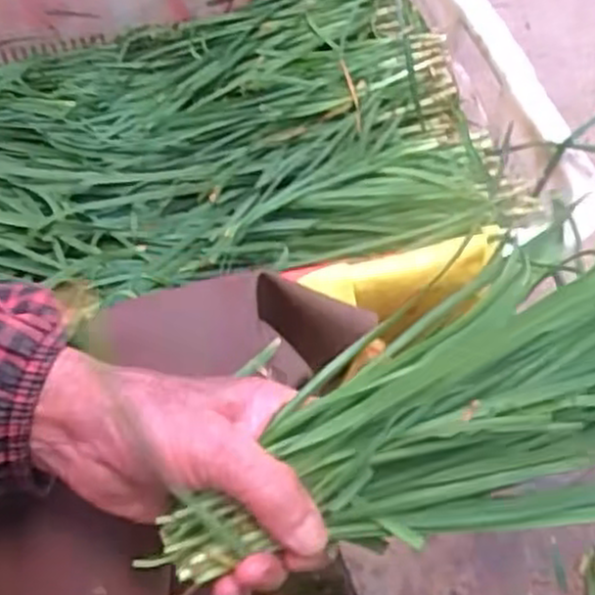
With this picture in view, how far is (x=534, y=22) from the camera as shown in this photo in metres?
1.284

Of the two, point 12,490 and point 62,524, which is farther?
point 62,524

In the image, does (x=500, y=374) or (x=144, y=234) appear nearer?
(x=500, y=374)

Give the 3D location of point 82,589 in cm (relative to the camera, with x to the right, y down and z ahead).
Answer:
(-11.6, 15.6, 44.0)

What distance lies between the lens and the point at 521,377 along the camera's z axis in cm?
35.8

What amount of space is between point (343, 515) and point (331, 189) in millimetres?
387

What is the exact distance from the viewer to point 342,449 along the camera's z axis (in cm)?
35.3

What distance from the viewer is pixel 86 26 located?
82.0 cm

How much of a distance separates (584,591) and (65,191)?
1.708 feet

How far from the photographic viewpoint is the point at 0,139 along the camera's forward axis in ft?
2.425

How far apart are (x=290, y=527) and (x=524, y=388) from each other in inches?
4.74

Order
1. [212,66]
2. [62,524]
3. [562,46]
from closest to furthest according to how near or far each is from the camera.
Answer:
[62,524], [212,66], [562,46]

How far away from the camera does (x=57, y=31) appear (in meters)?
0.821

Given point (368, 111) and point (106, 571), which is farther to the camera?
point (368, 111)

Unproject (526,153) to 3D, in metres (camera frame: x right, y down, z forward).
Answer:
(0.201, -0.127, 0.668)

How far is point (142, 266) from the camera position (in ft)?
2.157

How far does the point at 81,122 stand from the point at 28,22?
0.500 feet

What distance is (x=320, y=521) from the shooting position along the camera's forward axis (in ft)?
1.159

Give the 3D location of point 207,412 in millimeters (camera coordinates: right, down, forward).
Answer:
(-40, 50, 352)

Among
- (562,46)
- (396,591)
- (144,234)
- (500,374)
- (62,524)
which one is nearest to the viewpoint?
(500,374)

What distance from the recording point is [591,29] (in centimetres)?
125.6

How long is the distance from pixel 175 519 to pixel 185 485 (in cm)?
3.1

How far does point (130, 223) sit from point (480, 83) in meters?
0.399
